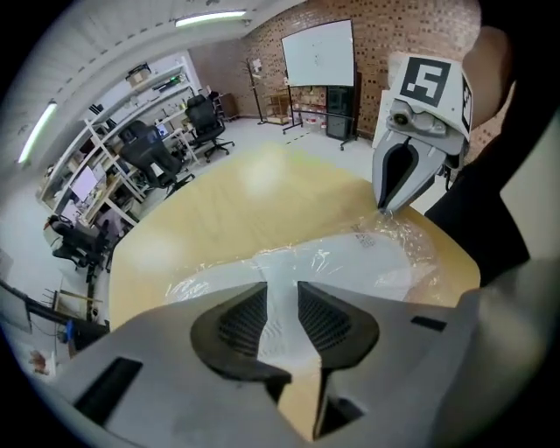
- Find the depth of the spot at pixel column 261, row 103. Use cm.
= 290.7
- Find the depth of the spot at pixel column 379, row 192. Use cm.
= 15.2
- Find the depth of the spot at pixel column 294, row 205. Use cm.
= 20.6
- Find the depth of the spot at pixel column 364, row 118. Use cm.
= 160.0
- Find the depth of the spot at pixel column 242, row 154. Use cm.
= 35.2
